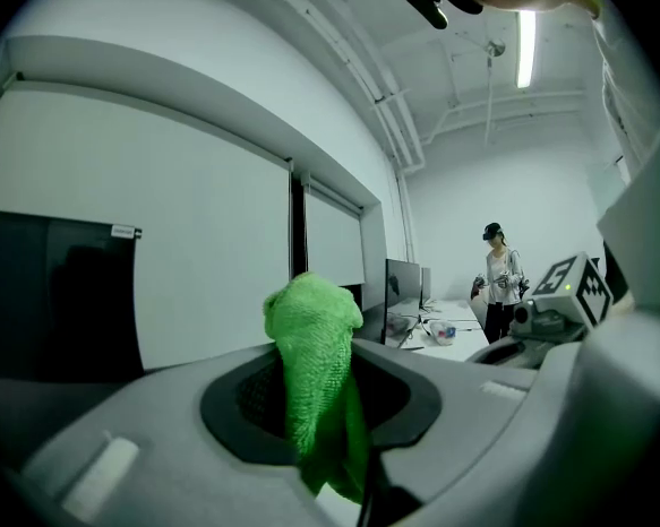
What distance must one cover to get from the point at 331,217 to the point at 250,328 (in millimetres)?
819

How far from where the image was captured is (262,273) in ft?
1.99

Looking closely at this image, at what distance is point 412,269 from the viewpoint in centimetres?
81.9

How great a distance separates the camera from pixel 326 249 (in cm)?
101.6

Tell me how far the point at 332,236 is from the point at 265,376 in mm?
1031

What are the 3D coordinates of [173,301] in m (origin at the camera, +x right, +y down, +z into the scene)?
(-0.418, 0.107, 0.355)

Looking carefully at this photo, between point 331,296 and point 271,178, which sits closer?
point 331,296

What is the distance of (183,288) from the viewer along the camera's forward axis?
382 millimetres

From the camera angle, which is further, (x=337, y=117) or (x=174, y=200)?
(x=337, y=117)

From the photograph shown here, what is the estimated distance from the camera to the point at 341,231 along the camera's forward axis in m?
1.19

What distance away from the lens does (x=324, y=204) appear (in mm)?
1054

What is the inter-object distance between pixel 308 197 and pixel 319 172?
163 millimetres

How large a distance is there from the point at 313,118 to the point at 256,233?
26.44 inches

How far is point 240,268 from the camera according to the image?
1.757ft

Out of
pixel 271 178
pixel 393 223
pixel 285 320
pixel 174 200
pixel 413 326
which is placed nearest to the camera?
pixel 285 320

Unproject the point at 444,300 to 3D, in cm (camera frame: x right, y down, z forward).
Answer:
(158.0, 51.5, 212.2)

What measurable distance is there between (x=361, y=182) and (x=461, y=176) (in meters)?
2.09

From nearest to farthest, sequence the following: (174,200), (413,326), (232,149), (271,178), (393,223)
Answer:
1. (174,200)
2. (232,149)
3. (271,178)
4. (413,326)
5. (393,223)

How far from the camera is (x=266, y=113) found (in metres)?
0.48

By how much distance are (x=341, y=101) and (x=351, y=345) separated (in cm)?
176.4

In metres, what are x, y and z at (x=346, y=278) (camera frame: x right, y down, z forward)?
(0.118, 0.106, 1.180)

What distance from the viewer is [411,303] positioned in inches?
32.14

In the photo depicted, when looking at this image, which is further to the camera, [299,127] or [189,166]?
[299,127]
